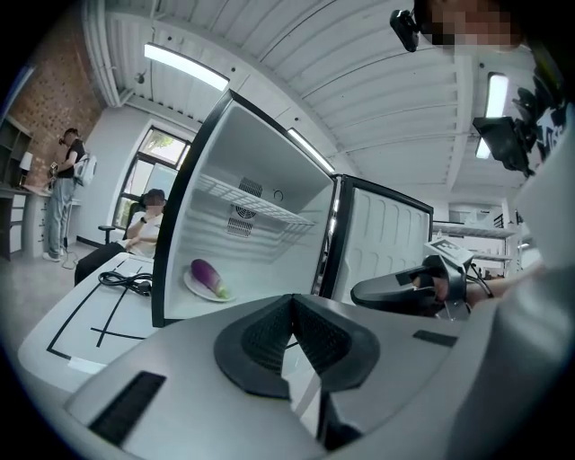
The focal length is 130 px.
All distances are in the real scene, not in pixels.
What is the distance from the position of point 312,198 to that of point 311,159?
155mm

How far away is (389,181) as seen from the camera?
270.0 cm

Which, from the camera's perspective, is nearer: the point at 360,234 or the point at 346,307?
the point at 346,307

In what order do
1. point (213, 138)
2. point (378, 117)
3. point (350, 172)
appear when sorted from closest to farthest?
point (213, 138), point (378, 117), point (350, 172)

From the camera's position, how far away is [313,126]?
5.682 ft

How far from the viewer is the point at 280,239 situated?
55.9cm

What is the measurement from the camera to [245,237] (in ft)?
1.563

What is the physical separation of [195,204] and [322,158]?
235.9cm

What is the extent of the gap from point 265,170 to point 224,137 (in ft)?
0.568

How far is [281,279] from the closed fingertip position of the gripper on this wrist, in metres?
0.422

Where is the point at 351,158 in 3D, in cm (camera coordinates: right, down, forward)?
(128.1, -143.4, 244.7)

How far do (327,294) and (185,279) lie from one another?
38.9 centimetres

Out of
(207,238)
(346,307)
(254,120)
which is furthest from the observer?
(207,238)

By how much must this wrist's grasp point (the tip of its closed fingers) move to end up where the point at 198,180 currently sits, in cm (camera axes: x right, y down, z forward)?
(-17.6, -14.4, 10.7)

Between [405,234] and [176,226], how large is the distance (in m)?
0.629

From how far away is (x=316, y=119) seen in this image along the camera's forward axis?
65.53 inches

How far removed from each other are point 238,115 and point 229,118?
2.1 centimetres

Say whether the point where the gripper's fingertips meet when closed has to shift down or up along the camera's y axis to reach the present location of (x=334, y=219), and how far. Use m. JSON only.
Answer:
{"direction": "up", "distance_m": 0.082}

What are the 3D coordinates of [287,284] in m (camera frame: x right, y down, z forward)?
(-0.007, 0.206, 0.479)

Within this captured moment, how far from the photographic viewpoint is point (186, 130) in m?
2.077

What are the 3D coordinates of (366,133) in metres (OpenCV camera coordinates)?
(1.222, -1.513, 1.718)

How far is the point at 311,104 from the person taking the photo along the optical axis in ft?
4.943

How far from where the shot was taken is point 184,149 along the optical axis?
2.336 meters

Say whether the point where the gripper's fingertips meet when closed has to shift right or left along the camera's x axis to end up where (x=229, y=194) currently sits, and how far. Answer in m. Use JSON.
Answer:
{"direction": "left", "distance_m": 0.152}

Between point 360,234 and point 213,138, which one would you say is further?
point 360,234

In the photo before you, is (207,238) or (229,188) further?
(207,238)

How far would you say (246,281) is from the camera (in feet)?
1.480
